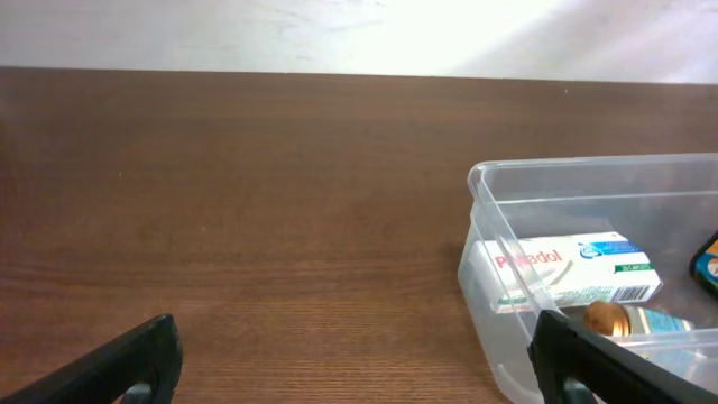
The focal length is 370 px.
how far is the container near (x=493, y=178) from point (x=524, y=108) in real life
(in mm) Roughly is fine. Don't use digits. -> Three hundred forty-two millimetres.
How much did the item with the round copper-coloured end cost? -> I can't tell from the photo what it cost.
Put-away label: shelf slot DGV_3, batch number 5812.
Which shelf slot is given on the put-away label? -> The shelf slot is DGV_3.
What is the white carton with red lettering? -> It is a box of Panadol.
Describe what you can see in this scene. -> A clear plastic bin sits on the right side of a dark brown wooden surface, holding a Panadol box and a few other small items. Most of the wooden surface is empty, and two black gripper fingers reach in from the bottom of the view.
